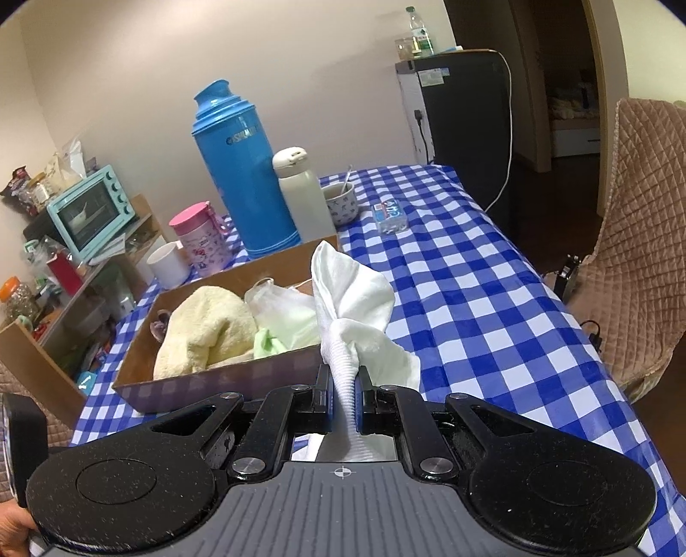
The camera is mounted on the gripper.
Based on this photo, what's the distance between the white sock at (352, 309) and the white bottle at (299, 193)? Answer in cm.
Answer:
40.7 centimetres
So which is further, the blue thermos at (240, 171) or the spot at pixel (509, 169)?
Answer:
the spot at pixel (509, 169)
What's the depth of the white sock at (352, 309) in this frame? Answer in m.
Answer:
0.156 metres
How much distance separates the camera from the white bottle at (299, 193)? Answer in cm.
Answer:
51.4 centimetres
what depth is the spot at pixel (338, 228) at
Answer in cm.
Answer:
62.1 centimetres
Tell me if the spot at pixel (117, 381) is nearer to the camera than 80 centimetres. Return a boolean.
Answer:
true
